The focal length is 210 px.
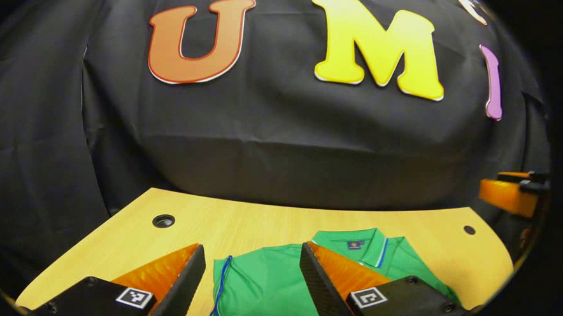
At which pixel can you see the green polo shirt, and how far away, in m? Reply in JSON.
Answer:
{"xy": [269, 314], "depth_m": 0.191}

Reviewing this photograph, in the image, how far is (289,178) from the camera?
47.5cm

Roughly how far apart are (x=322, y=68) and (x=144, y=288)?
482 millimetres

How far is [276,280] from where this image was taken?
0.256m

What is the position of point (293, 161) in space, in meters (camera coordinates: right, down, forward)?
(0.027, 0.008, 0.457)

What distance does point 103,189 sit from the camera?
479 mm

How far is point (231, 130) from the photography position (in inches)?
17.77

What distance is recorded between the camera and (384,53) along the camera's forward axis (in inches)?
14.88

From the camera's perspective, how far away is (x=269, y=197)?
501 mm

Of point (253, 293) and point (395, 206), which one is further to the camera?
point (395, 206)

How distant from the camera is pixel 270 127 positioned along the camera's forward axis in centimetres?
44.4

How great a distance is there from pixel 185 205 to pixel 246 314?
338mm

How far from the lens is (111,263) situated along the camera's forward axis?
21.1 cm

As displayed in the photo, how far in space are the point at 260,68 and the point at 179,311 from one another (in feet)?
1.563

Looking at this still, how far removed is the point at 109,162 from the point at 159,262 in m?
0.605

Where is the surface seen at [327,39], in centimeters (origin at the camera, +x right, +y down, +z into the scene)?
(11.6, -31.0, 38.8)

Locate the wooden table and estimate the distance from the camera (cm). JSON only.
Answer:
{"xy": [244, 226], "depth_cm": 39.3}

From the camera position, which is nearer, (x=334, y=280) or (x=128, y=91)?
(x=334, y=280)

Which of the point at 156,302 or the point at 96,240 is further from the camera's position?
the point at 96,240
